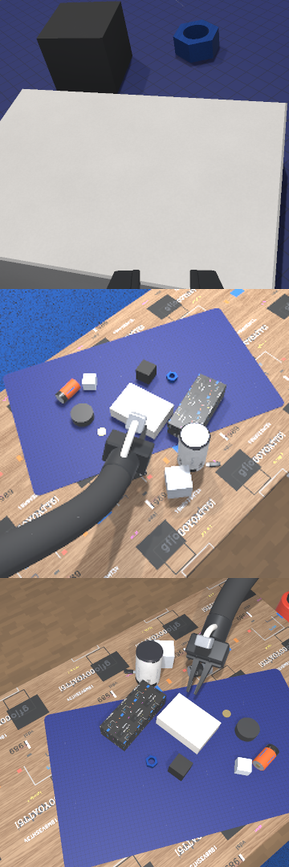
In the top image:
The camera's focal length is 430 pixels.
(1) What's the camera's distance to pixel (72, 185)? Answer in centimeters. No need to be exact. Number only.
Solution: 17
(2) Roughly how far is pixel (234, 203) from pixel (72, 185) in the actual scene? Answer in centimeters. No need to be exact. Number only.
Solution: 6
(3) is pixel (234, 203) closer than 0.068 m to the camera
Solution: no
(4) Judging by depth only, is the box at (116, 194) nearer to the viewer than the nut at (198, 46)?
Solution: yes
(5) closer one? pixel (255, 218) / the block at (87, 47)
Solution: pixel (255, 218)
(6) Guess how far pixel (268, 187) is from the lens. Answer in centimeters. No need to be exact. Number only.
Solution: 15
